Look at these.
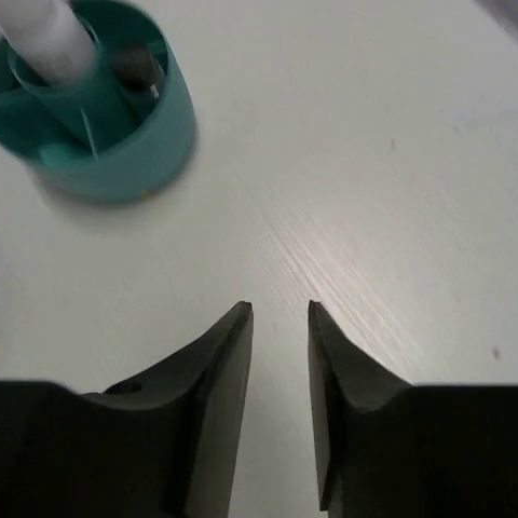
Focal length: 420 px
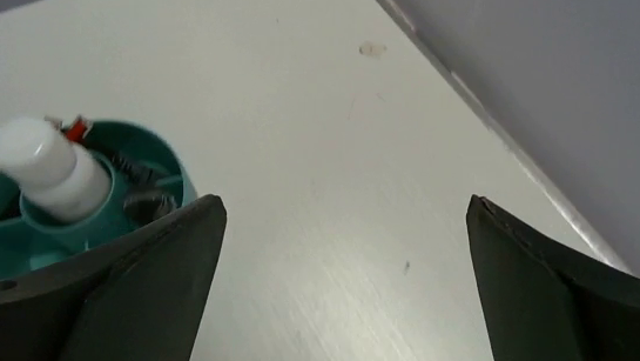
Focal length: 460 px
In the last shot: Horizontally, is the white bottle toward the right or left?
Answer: left
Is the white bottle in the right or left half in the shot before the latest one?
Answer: left
